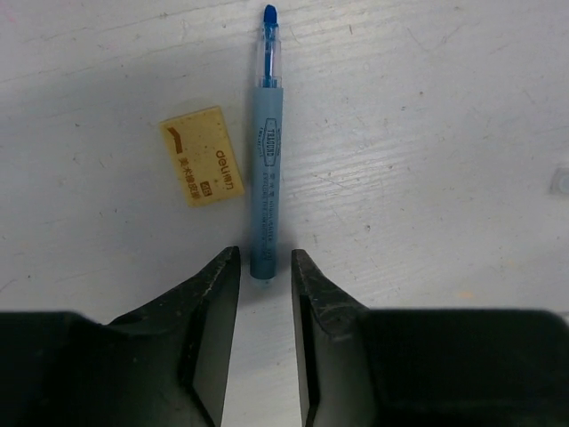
(1) How far is the point at column 65, row 146 from me, looking through this camera? In cm, please. Answer in JSON.
Solution: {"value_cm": 12.6}
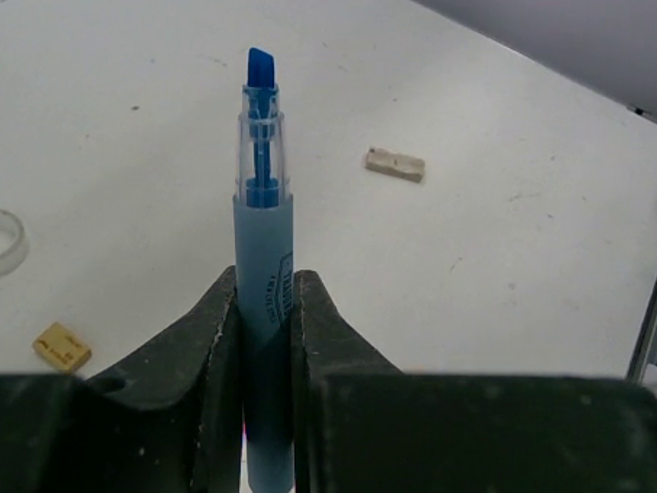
(2) How far is the point at column 295, row 32 from me, looking through this camera? In cm, please. Answer in JSON.
Solution: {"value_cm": 64.0}
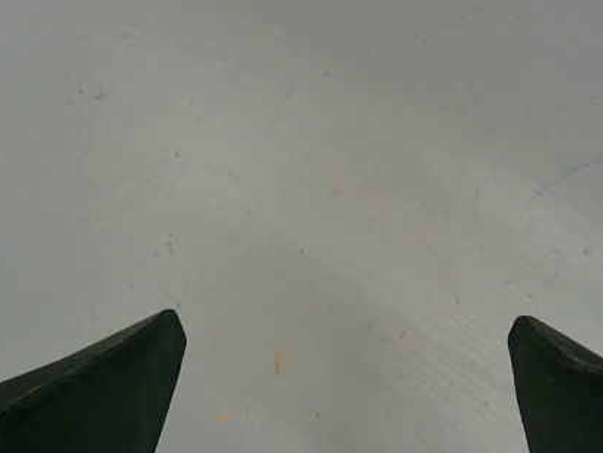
(3) How far is the point at column 600, row 120 from me, looking through this camera? In cm, please. Answer in JSON.
Solution: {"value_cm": 30.6}
